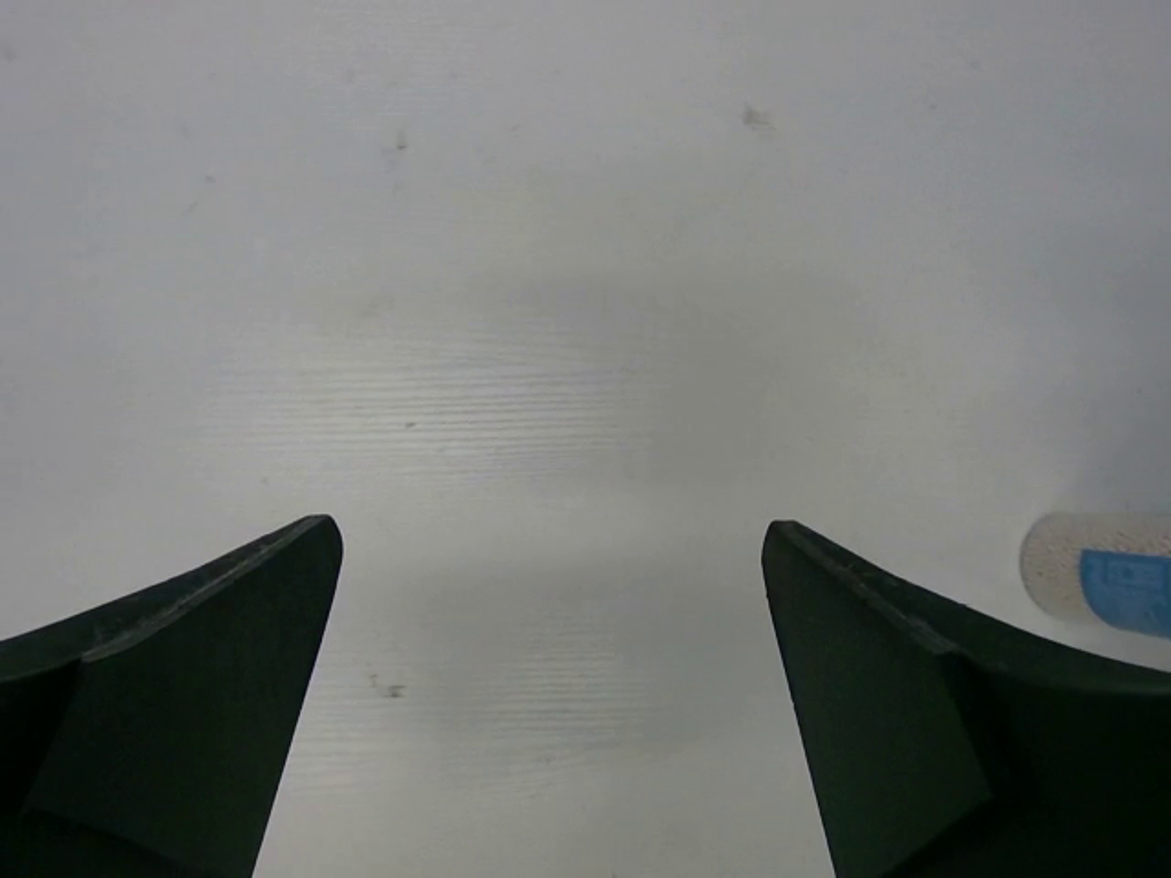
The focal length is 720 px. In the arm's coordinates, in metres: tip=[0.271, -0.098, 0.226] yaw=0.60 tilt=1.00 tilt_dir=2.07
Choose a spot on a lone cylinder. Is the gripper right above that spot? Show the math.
Lone cylinder: at (1107, 569)
Going straight down, the gripper lands at: (504, 531)
Error right in the image: about 0.289 m
Error up in the image: about -0.017 m
Image right, in the arm's axes = (cos(yaw), sin(yaw)) = (cos(0.60), sin(0.60)) = (0.825, 0.565)
Image up, in the arm's axes = (-sin(yaw), cos(yaw)) = (-0.565, 0.825)
Move = error right * image right + error up * image up = 0.289 * (0.825, 0.565) + (-0.017) * (-0.565, 0.825) = (0.248, 0.149) m
Goal = tip + move = (0.271, -0.098) + (0.248, 0.149) = (0.519, 0.051) m
Distance to move = sqrt(0.248^2 + 0.149^2) = 0.289 m
Lined up (within 0.02 m)? 0.289 >= 0.02, so no
